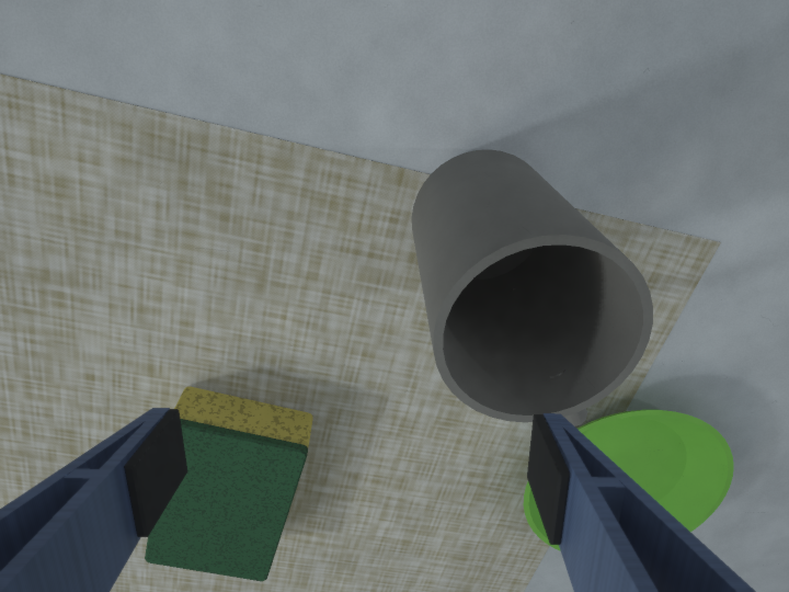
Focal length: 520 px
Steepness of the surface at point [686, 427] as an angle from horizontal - 44 deg
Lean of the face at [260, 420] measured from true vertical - 0 deg
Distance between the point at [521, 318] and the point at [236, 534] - 21 cm
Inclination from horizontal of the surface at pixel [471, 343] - 90 deg
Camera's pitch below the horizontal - 62 deg
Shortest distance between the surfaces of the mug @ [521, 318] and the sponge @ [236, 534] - 11 cm
